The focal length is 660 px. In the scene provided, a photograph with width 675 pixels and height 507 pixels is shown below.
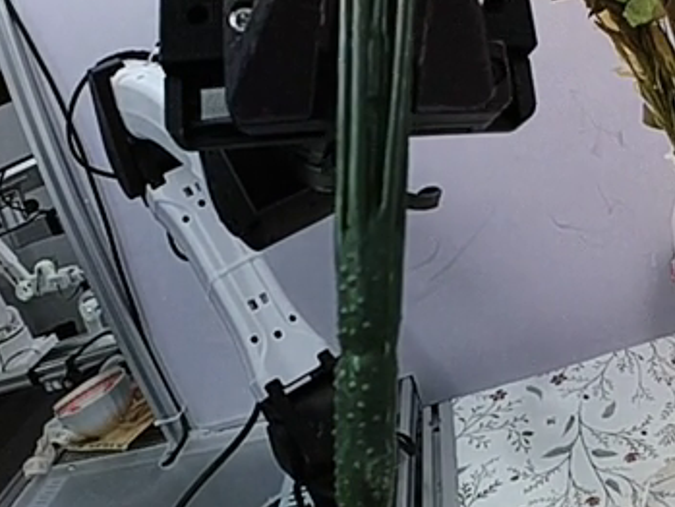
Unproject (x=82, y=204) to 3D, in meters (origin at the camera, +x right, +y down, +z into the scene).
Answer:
(-0.291, -0.056, 0.712)

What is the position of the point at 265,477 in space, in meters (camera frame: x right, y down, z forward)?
(-0.074, 0.229, 0.648)

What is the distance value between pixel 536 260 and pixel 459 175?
0.125 m

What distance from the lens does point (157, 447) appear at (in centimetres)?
78.4

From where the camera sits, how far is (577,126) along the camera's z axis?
2.070 feet

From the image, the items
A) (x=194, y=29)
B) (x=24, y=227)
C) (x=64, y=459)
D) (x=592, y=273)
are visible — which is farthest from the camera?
(x=24, y=227)

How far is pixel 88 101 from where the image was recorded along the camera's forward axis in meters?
0.676

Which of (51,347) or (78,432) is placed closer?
(78,432)

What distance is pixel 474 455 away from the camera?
571mm

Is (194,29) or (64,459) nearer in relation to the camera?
(194,29)

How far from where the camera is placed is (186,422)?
0.790 metres

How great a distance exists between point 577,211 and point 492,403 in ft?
0.715

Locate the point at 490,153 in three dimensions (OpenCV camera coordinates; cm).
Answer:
(15.5, -10.1, 65.3)

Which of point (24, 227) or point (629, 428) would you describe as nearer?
point (629, 428)

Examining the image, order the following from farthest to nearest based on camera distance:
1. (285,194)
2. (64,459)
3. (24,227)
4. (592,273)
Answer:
1. (24,227)
2. (64,459)
3. (592,273)
4. (285,194)

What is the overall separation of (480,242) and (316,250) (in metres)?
0.178

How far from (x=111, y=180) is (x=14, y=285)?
64.5 centimetres

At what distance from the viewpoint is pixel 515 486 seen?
1.676ft

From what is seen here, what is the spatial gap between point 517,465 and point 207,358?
38.6cm

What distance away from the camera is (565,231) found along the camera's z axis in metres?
0.666

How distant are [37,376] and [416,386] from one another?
0.813 metres

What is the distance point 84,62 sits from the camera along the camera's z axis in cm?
66.8

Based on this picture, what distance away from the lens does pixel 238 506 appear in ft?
2.019
